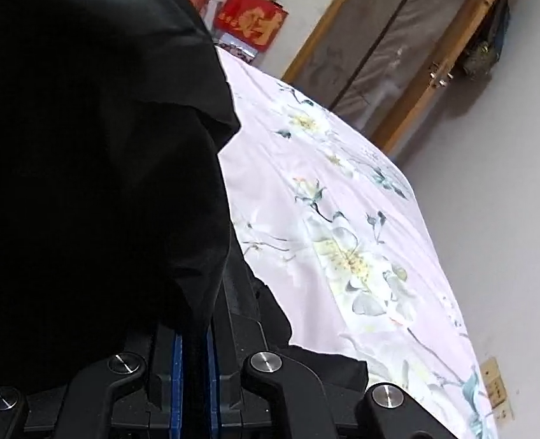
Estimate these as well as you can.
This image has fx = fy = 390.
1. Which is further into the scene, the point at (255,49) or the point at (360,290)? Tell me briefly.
Probably the point at (255,49).
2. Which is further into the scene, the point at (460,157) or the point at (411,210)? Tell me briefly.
Probably the point at (460,157).
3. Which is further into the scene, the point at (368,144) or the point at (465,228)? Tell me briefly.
Probably the point at (465,228).
